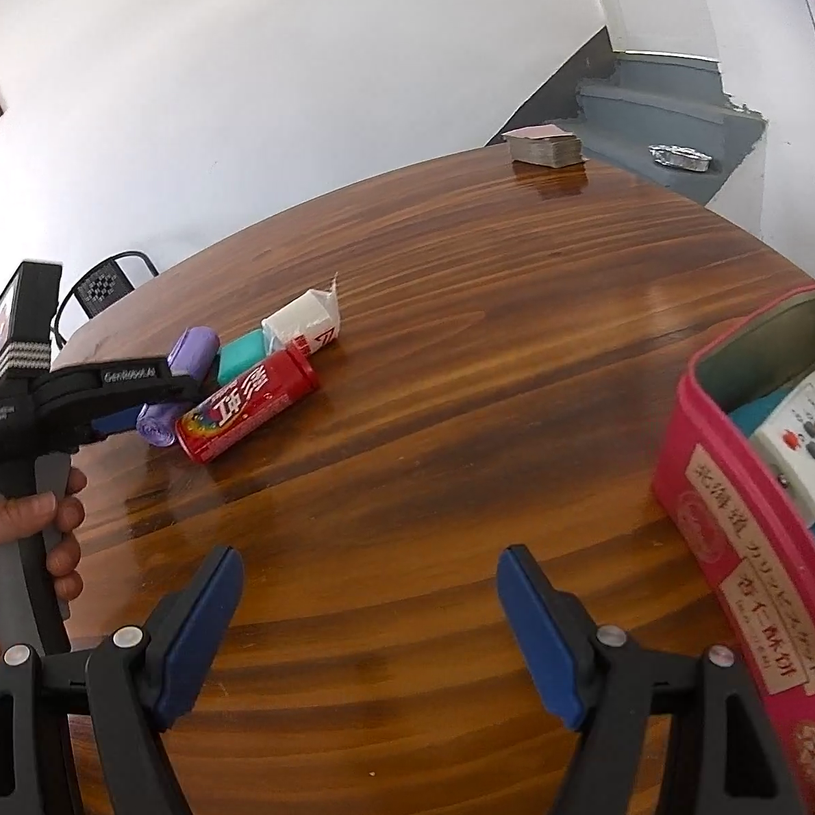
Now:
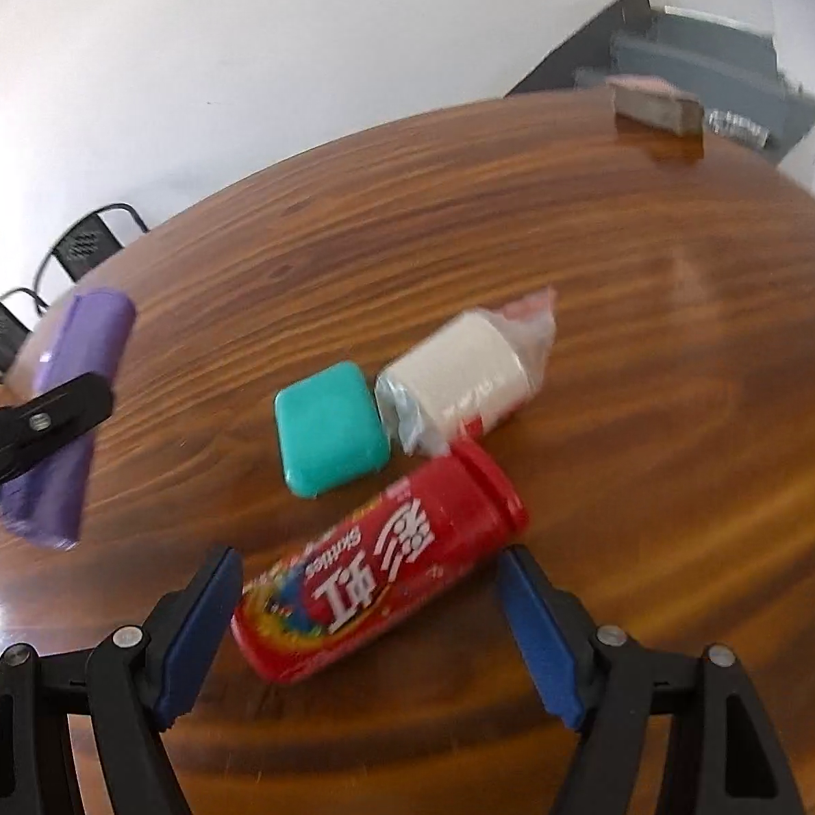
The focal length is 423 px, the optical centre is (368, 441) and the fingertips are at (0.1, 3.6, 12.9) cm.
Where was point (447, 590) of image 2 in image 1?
[275, 410]
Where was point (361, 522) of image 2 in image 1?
[238, 379]
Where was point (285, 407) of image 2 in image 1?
[224, 351]
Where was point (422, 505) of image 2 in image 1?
[263, 367]
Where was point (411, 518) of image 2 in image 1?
[258, 372]
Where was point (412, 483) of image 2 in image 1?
[262, 362]
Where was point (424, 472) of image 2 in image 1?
[268, 357]
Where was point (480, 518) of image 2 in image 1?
[293, 376]
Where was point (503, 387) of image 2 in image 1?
[317, 324]
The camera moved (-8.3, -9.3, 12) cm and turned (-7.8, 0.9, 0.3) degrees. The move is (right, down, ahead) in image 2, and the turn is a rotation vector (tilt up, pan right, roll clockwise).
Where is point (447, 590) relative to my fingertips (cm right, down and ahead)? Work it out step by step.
Same point in image 1: (275, 410)
Lens distortion: small
Without the rotation = (275, 410) rotated by (7.8, -0.9, -0.3) degrees = (266, 351)
Shift in y = 351 − 590 = -239 px
Pixels from centre = 351 − 441 = -90 px
Depth = (focal length × move down − pixels from centre × move ahead) ÷ shift = (423 × (-9.3) − (-90) × 12) ÷ (-239) = (-3933.9 − (-1080)) ÷ (-239) = -2853.9 ÷ (-239) = 11.9 cm
Right of the camera ≈ 2.3 cm
Down from the camera ≈ 4.5 cm
Offset = (right, down, depth) − fingertips = (2.3, 4.5, 11.9) − (0.1, 3.6, 12.9) = (2.2, 0.9, -1.0) cm
Between the fingers? maybe
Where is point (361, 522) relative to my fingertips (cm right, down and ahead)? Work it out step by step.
Same point in image 1: (238, 379)
Lens distortion: small
Without the rotation = (238, 379) rotated by (7.8, -0.9, -0.3) degrees = (226, 319)
Shift in y = 319 − 522 = -203 px
Pixels from centre = 319 − 441 = -122 px
Depth = (focal length × move down − pixels from centre × move ahead) ÷ shift = (423 × (-9.3) − (-122) × 12) ÷ (-203) = (-3933.9 − (-1464)) ÷ (-203) = -2469.9 ÷ (-203) = 12.2 cm
Right of the camera = (x − centre x) × depth ÷ focal length = (361 − 368) × 12.2 ÷ 423 = -0.2 cm
Down from the camera = (y − centre y) × depth ÷ focal length = (522 − 441) × 12.2 ÷ 423 = 2.3 cm
Offset = (right, down, depth) − fingertips = (-0.2, 2.3, 12.2) − (0.1, 3.6, 12.9) = (-0.3, -1.3, -0.7) cm
Between the fingers? maybe
